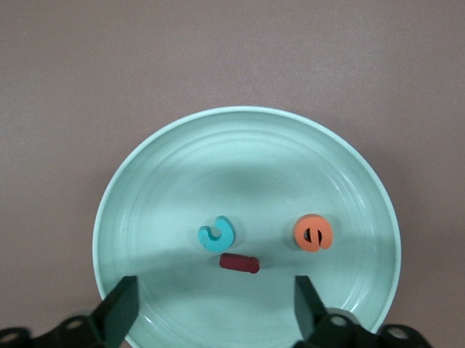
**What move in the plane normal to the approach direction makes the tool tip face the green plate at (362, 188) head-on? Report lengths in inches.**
right 3.6 in / up 2.1 in

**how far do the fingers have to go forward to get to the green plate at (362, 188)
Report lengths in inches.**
0.7 in

